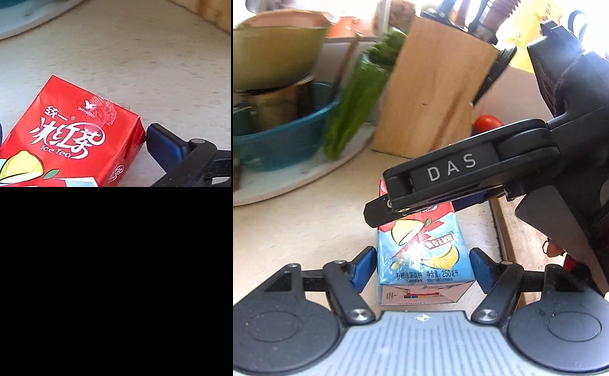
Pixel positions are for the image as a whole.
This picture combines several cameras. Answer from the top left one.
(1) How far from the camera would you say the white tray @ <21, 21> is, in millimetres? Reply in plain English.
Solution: The distance between the lens and the white tray @ <21, 21> is 267 millimetres.
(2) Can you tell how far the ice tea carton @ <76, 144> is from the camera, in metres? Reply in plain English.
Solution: The camera sees the ice tea carton @ <76, 144> at a depth of 0.122 metres.
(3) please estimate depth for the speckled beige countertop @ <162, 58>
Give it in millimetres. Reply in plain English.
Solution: The z-distance from the camera to the speckled beige countertop @ <162, 58> is 200 millimetres.
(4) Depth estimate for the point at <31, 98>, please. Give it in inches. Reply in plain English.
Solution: The point at <31, 98> appears at a camera distance of 9.0 inches.
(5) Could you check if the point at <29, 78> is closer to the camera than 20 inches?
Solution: Yes.
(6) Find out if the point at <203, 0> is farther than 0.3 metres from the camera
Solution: No.
